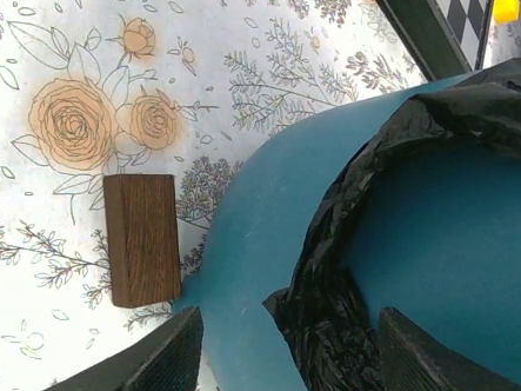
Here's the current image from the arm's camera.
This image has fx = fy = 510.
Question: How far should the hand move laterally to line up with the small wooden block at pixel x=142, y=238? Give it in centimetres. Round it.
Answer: 7 centimetres left

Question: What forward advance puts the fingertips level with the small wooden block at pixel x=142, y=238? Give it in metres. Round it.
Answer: 0.07 metres

